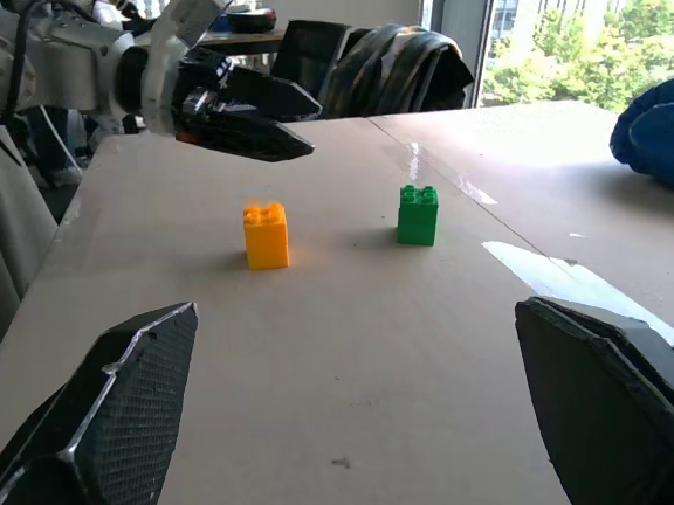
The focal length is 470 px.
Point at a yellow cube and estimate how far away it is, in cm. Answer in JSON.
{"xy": [267, 240], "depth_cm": 34.3}
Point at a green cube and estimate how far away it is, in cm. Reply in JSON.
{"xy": [420, 202], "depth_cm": 36.8}
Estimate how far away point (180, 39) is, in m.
0.309
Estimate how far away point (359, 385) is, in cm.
25.5
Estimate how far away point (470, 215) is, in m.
0.427
